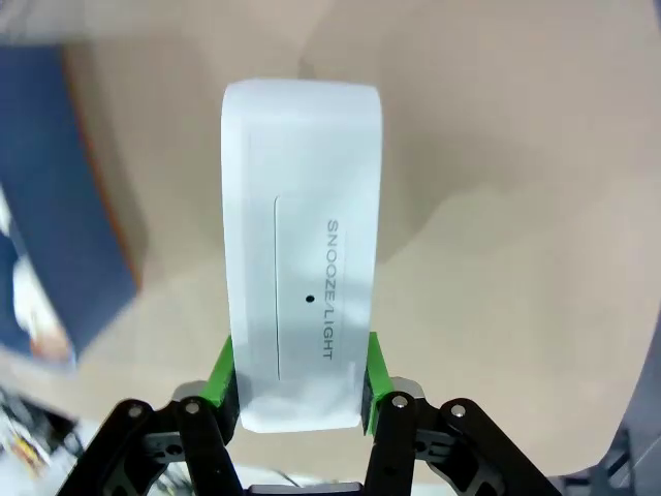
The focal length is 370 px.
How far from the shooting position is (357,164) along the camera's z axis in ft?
0.324

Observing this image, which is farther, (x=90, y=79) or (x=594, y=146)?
(x=90, y=79)

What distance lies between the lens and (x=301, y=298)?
0.109m

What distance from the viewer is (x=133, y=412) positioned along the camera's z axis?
9.1 centimetres

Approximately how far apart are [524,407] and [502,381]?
39 mm

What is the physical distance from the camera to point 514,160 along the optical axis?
18.4cm

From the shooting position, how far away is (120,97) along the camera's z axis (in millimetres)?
223

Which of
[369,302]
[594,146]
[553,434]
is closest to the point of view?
[369,302]

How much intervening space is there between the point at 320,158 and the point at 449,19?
13.2 centimetres

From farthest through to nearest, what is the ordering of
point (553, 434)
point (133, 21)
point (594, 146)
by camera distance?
point (553, 434), point (133, 21), point (594, 146)

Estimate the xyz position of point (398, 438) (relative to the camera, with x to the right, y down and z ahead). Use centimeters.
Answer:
(1.7, 4.7, 8.7)

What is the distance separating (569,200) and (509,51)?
9.1 centimetres

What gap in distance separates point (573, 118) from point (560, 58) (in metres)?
0.034

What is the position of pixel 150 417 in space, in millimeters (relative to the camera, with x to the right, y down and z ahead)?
(-52, 46, 91)

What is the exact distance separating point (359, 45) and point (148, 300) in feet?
0.867

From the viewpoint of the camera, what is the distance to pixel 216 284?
27.4cm

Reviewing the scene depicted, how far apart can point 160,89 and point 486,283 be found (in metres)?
0.247

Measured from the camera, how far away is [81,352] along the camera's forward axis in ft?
0.718

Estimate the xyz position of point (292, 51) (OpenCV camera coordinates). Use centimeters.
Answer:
(-2.1, -11.4, 18.6)

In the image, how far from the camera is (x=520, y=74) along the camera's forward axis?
0.163 m

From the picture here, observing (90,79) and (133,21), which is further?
(90,79)

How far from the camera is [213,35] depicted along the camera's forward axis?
19.0 cm

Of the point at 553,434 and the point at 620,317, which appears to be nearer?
the point at 620,317
